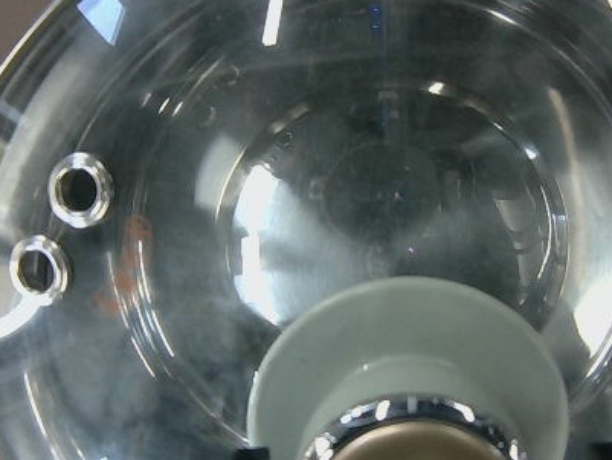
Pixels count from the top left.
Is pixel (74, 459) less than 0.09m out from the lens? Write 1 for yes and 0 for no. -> 0
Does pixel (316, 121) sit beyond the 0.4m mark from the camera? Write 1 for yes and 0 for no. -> 0
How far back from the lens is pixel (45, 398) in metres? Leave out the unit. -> 0.207
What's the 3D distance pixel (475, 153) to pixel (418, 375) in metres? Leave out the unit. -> 0.144
